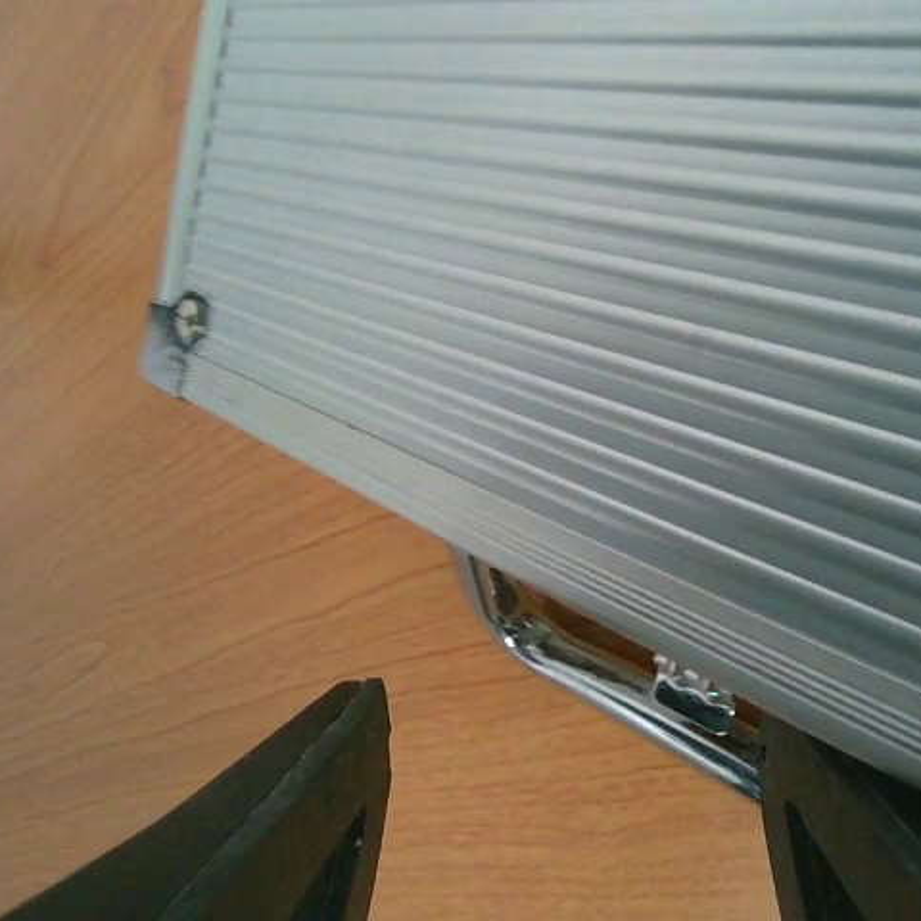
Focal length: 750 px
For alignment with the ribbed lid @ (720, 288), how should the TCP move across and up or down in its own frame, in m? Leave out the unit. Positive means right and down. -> (0.014, -0.055)
